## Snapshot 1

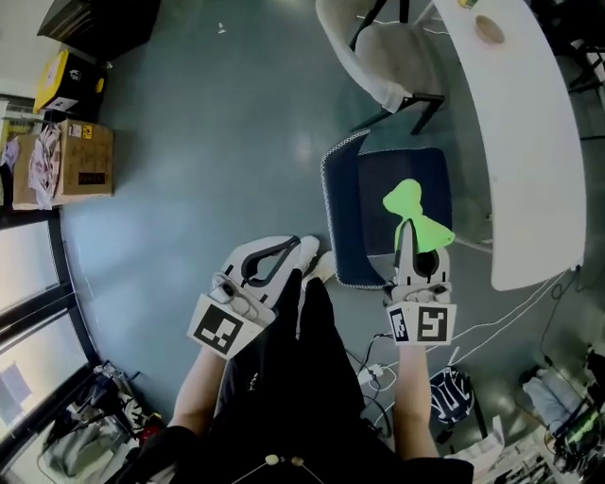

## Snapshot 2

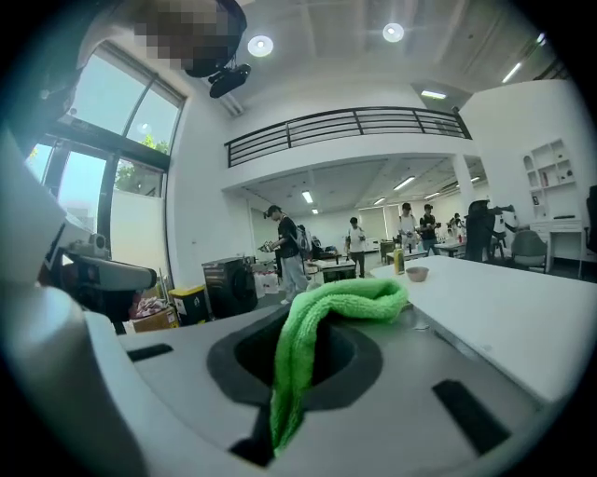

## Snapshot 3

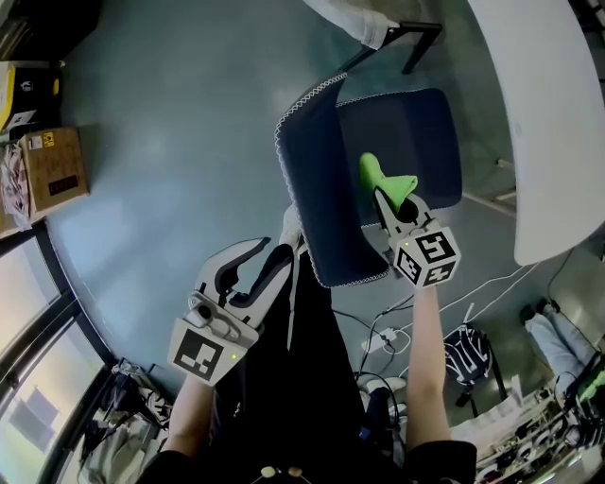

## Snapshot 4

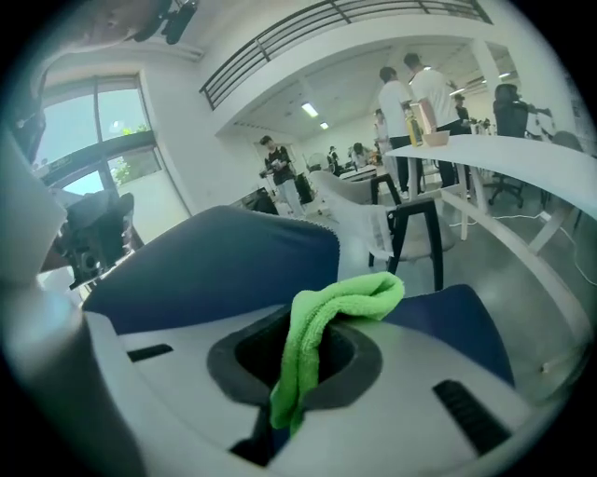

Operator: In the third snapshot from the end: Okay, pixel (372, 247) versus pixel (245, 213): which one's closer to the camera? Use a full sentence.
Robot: Comparing pixel (372, 247) and pixel (245, 213), the smaller distance from the camera belongs to pixel (245, 213).
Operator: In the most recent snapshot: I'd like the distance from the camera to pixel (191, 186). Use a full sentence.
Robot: The scene depth at pixel (191, 186) is 1.80 metres.
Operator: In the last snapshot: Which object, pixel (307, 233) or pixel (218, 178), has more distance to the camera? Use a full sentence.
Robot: In terms of distance to the camera, between pixel (307, 233) and pixel (218, 178) the larger belongs to pixel (218, 178).
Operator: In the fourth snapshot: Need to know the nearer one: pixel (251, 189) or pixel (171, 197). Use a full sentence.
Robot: Checking pixel (251, 189) against pixel (171, 197), the one with less depth is pixel (171, 197).
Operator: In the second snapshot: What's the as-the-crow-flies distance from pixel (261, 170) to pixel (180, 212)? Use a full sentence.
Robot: The actual distance between pixel (261, 170) and pixel (180, 212) is close to 1.60 metres.
